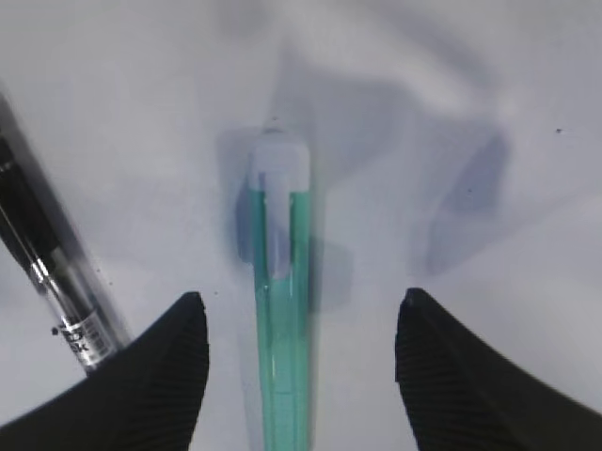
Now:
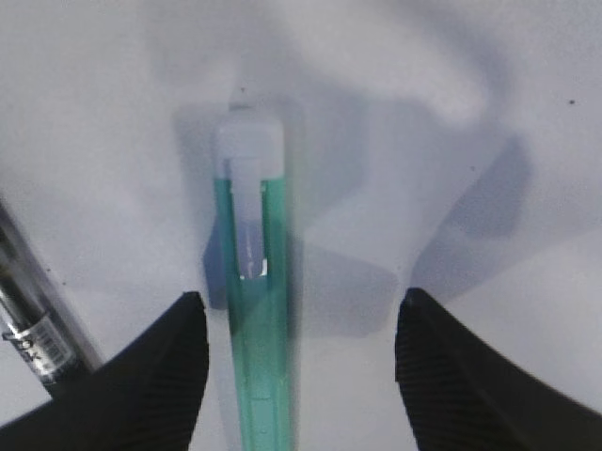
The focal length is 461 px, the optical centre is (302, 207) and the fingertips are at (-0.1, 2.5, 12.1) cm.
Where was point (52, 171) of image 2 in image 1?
[108, 183]
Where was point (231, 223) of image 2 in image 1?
[263, 229]
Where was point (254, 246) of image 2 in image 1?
[282, 251]
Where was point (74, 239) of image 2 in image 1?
[123, 242]
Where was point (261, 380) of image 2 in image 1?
[284, 374]
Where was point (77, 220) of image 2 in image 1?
[127, 225]
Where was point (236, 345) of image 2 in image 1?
[261, 340]
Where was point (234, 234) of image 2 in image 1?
[265, 239]
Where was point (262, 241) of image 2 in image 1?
[289, 246]
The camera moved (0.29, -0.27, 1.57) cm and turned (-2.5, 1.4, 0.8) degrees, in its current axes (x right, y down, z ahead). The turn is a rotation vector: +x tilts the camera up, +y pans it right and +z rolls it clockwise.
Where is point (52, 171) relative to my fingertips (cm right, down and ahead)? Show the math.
Match in image 1: (108, 183)
Lens distortion: small
Corrected for the turn = (108, 183) rotated by (2.5, -1.4, -0.8) degrees = (94, 165)
Disparity in x = 94 − 52 = 42 px
Pixels from centre = 94 − 302 = -208 px
Depth = (focal length × move right − pixels from centre × move ahead) ÷ disparity = (461 × 0.29 − (-208) × 1.57) ÷ 42 = (133.69 − (-326.56)) ÷ 42 = 460.25 ÷ 42 = 11.0 cm
Right of the camera = (x − centre x) × depth ÷ focal length = (52 − 302) × 11.0 ÷ 461 = -6.0 cm
Down from the camera = (y − centre y) × depth ÷ focal length = (171 − 207) × 11.0 ÷ 461 = -0.9 cm
Offset = (right, down, depth) − fingertips = (-6.0, -0.9, 11.0) − (-0.1, 2.5, 12.1) = (-5.9, -3.4, -1.1) cm
Would closing now pinch that exact spot? no
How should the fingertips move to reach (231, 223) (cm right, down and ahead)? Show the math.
Match in image 1: (263, 229)
Lens distortion: small
Corrected for the turn = (263, 229) rotated by (2.5, -1.4, -0.8) degrees = (252, 210)
Disparity in x = 252 − 231 = 21 px
Pixels from centre = 252 − 302 = -50 px
Depth = (focal length × move right − pixels from centre × move ahead) ÷ disparity = (461 × 0.29 − (-50) × 1.57) ÷ 21 = (133.69 − (-78.5)) ÷ 21 = 212.19 ÷ 21 = 10.1 cm
Right of the camera = (x − centre x) × depth ÷ focal length = (231 − 302) × 10.1 ÷ 461 = -1.6 cm
Down from the camera = (y − centre y) × depth ÷ focal length = (223 − 207) × 10.1 ÷ 461 = 0.4 cm
Offset = (right, down, depth) − fingertips = (-1.6, 0.4, 10.1) − (-0.1, 2.5, 12.1) = (-1.5, -2.1, -2.0) cm
Would closing now pinch that exact spot? no
